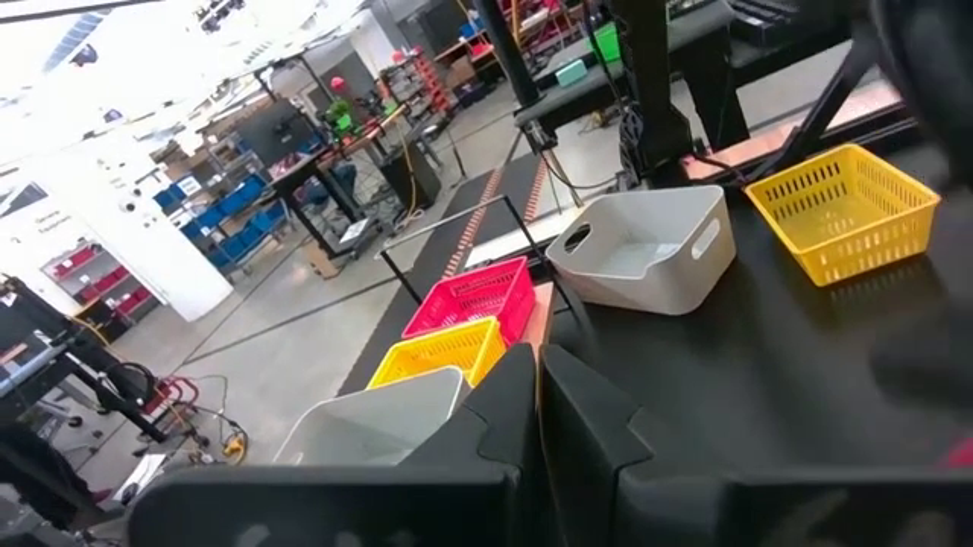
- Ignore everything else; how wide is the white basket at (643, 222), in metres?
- Close to 0.220 m.
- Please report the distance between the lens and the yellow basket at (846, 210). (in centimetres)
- The camera is 52.3 cm from the yellow basket at (846, 210).
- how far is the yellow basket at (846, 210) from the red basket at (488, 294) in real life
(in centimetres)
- Estimated: 41.5 cm.
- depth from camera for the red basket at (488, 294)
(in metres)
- It's 0.650 m away.
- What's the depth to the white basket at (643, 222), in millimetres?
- The camera is 669 mm from the white basket at (643, 222).
